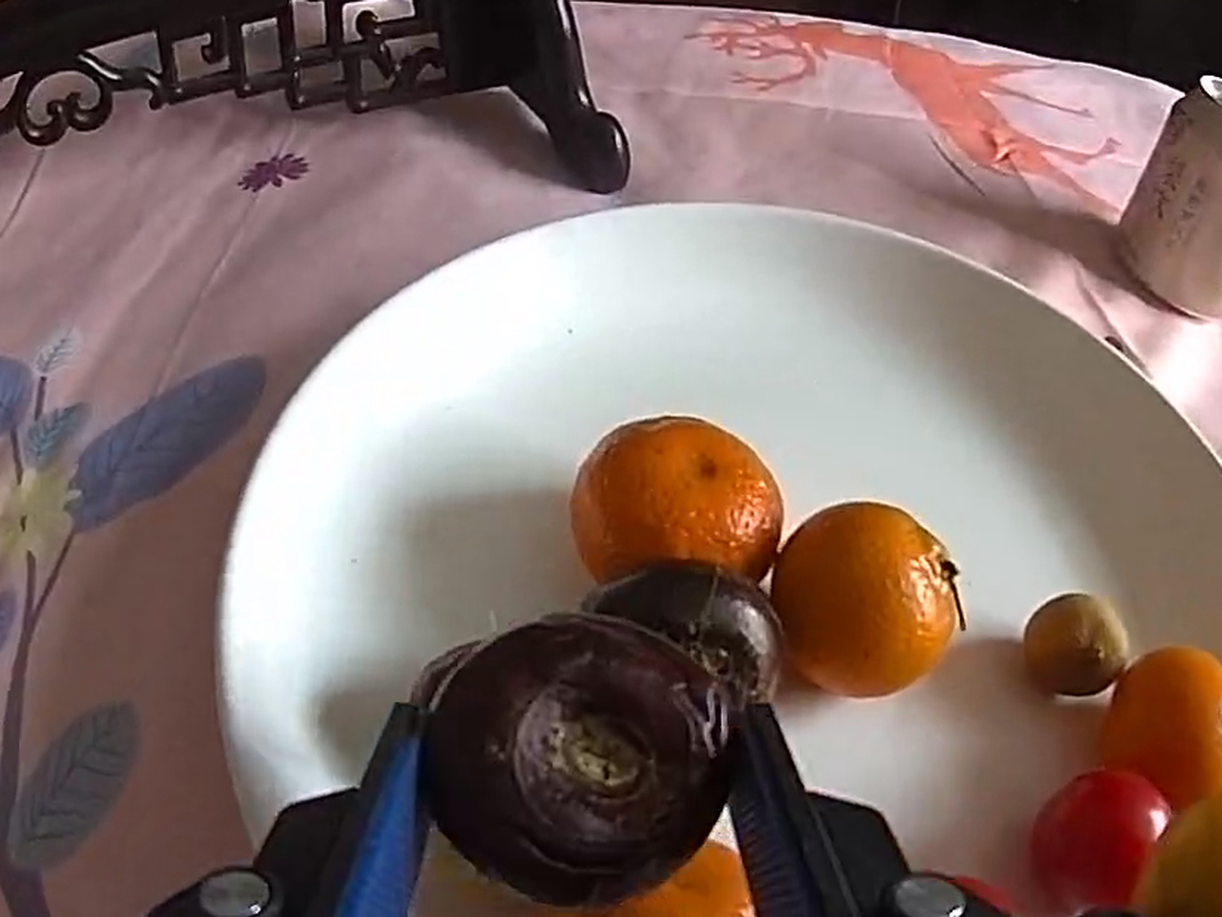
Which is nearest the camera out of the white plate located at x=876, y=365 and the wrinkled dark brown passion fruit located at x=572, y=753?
wrinkled dark brown passion fruit
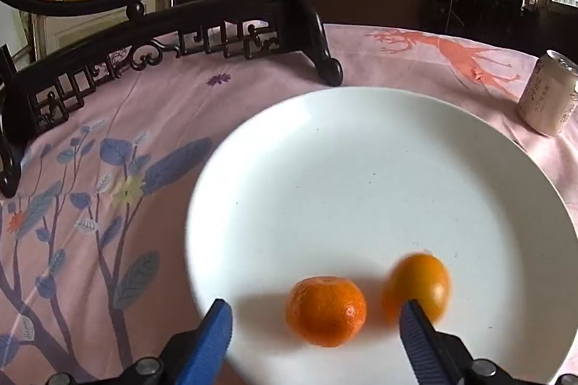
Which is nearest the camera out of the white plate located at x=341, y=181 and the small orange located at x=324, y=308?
small orange
